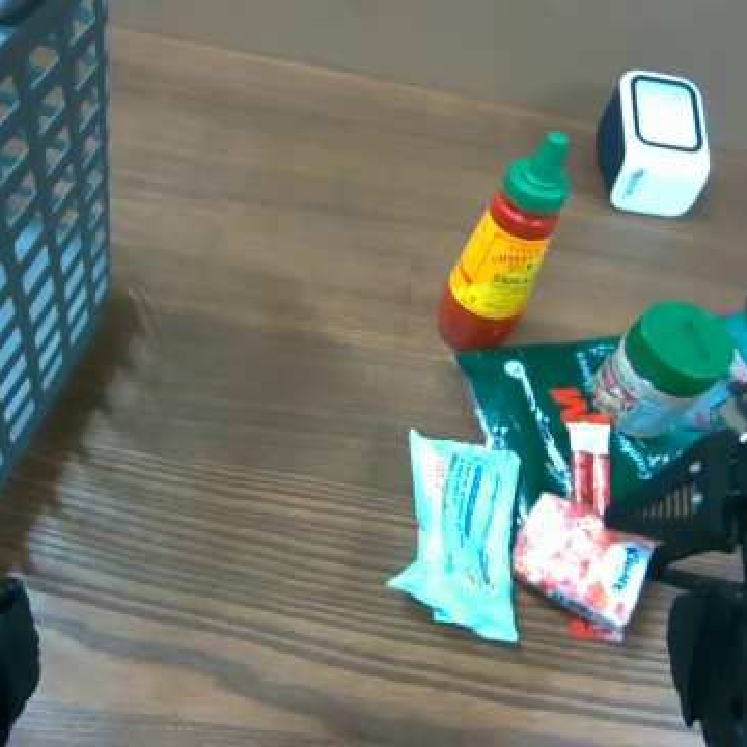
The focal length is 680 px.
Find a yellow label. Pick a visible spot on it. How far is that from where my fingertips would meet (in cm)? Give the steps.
Where the fingertips would meet: at (357, 613), depth ~ 9.5 cm
Yellow label: at (492, 279), depth ~ 46.8 cm
Ahead = object depth - fingertip depth = 46.8 - 9.5 = 37.3 cm
Right of the fingertips ~ 9.0 cm
Down from the fingertips ~ -10.1 cm
Straight-line distance = sqrt(ahead**2 + right**2 + down**2) = sqrt(37.3**2 + 9.0**2 + (-10.1)**2) = 39.7 cm
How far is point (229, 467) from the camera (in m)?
0.438
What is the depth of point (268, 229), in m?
0.573
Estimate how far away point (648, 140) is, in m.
0.641
